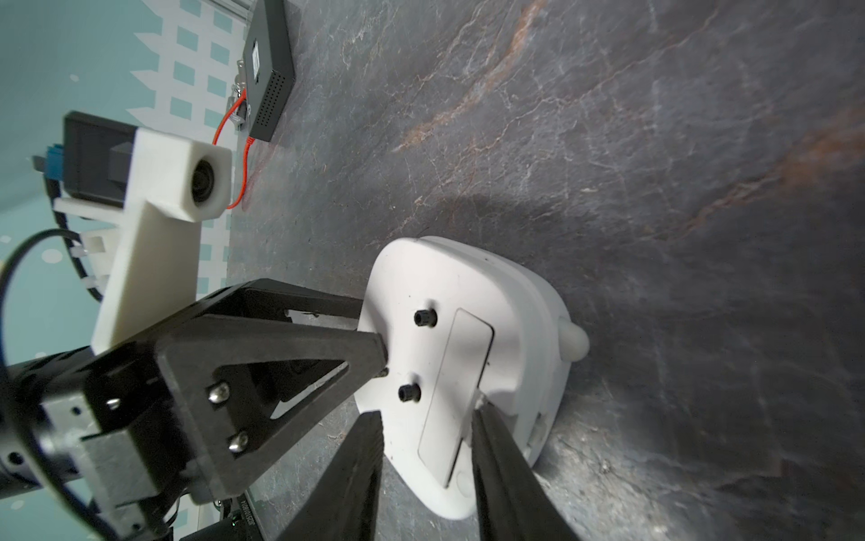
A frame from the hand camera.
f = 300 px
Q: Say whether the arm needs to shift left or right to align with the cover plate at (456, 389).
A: right
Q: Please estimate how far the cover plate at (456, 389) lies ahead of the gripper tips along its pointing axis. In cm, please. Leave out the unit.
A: 1.6
